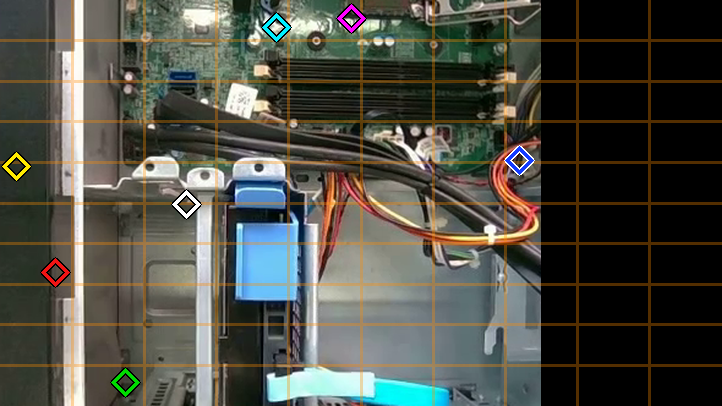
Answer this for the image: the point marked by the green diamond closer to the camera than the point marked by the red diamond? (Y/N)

N

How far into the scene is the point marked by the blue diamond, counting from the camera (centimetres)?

30.5 cm

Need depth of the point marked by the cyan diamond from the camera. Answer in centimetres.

30.8 cm

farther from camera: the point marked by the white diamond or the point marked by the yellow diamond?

the point marked by the white diamond

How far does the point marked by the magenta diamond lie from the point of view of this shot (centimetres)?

31.2 cm

